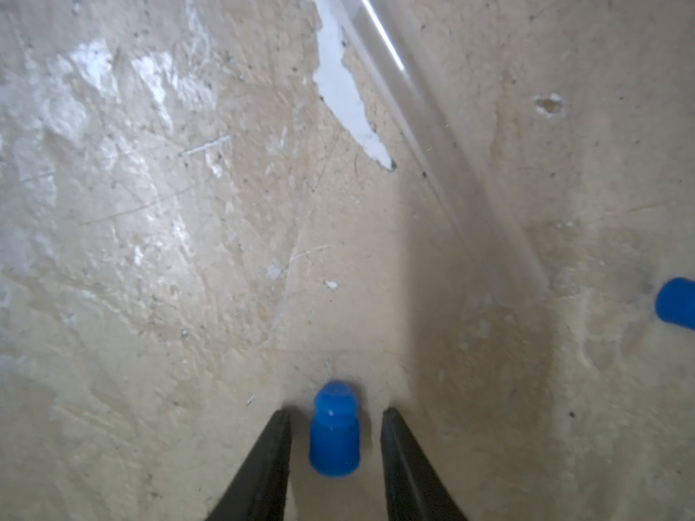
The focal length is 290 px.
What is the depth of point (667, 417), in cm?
11.6
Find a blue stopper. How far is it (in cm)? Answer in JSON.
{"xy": [335, 427], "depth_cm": 8.5}
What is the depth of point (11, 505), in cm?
9.2
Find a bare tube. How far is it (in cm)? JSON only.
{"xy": [379, 28], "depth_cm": 8.1}
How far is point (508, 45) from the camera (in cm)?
8.5
